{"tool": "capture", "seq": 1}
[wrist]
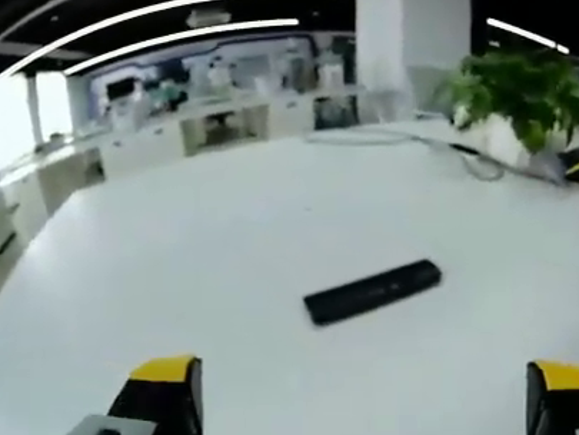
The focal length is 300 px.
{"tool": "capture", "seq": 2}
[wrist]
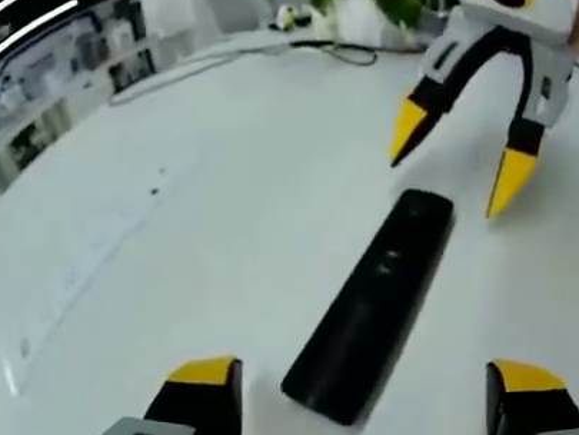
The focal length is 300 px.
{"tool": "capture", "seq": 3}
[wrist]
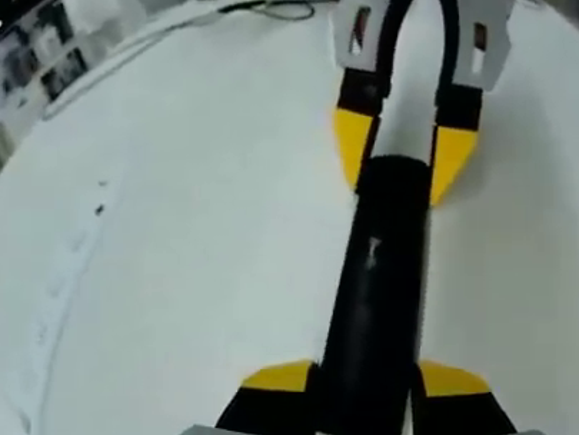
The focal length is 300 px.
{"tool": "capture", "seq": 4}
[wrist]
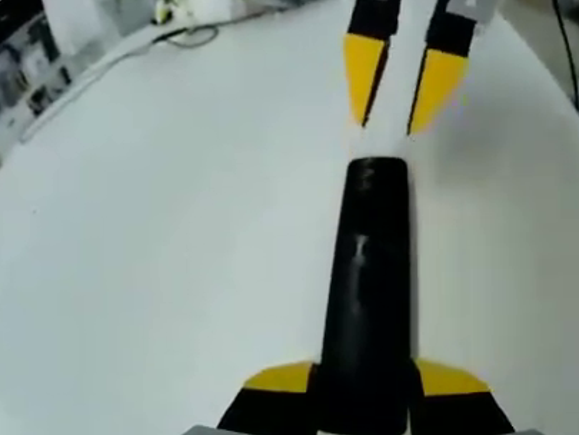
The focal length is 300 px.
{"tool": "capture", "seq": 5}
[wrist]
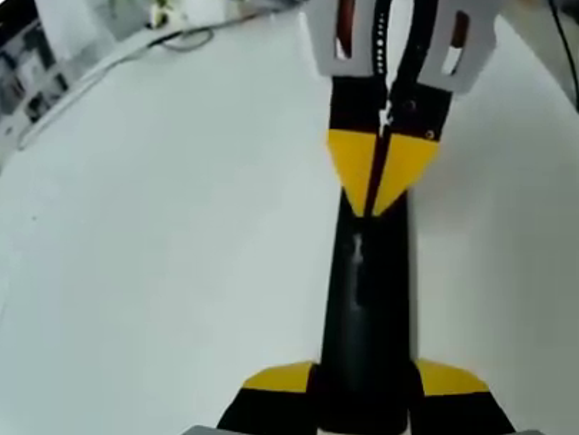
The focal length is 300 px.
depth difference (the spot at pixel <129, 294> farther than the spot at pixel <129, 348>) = 0.9in
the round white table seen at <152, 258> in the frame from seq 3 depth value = 7.3in
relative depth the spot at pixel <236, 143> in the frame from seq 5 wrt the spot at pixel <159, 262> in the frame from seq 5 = 2.1in
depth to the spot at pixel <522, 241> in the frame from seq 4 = 5.2in
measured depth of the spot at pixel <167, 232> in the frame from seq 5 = 7.9in
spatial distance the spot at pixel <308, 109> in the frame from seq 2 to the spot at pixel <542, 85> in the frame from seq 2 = 10.2in
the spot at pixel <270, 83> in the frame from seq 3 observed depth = 11.0in
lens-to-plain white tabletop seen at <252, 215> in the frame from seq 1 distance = 20.1in
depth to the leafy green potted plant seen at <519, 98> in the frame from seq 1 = 18.1in
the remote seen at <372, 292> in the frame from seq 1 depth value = 11.4in
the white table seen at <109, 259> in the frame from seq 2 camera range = 8.8in
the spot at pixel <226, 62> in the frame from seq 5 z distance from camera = 14.8in
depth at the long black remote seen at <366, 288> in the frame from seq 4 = 4.9in
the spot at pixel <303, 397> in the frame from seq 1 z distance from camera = 8.2in
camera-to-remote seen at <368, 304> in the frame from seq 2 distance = 5.6in
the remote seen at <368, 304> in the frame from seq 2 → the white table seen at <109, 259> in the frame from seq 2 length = 8.3in
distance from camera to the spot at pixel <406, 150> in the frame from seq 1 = 29.3in
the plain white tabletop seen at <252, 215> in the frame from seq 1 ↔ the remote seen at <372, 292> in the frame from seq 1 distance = 10.8in
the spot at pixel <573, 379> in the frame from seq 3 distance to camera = 3.2in
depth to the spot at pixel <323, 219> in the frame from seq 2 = 8.1in
